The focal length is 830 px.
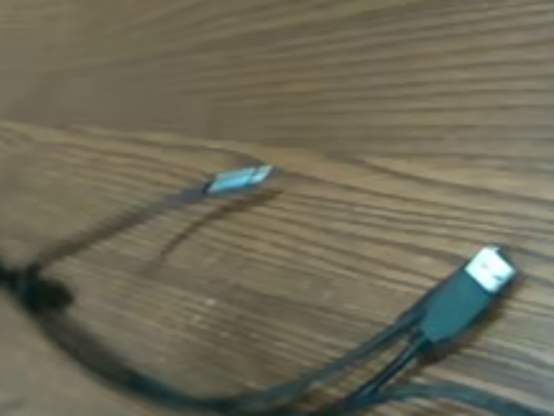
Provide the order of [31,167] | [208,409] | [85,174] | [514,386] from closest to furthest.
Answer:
[514,386] → [208,409] → [85,174] → [31,167]

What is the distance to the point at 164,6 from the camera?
1.701ft

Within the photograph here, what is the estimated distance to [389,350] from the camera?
1.133 ft

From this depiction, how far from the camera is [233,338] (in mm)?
391

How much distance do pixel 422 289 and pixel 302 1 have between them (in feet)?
0.609

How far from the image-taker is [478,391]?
320mm

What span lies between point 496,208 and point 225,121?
0.165 m

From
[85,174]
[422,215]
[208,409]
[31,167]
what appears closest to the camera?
[422,215]

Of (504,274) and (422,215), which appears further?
(422,215)

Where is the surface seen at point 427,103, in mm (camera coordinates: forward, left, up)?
(381, -68, 48)

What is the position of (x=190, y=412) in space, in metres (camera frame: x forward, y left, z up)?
(0.390, 0.041, -0.095)

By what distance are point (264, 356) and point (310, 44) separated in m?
0.165

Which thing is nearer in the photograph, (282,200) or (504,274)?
(504,274)

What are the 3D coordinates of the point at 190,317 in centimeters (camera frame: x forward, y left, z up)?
(41.1, 4.3, -5.4)

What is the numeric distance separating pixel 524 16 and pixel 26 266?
12.40 inches

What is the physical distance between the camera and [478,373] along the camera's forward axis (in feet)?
1.057

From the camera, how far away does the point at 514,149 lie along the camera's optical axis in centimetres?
34.8

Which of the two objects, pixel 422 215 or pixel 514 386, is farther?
pixel 422 215

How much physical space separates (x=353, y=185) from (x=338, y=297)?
0.053 meters

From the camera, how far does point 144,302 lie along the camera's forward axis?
0.432 metres

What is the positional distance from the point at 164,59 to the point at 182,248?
0.131 metres

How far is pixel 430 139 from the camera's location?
373mm

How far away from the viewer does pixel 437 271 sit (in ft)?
1.135
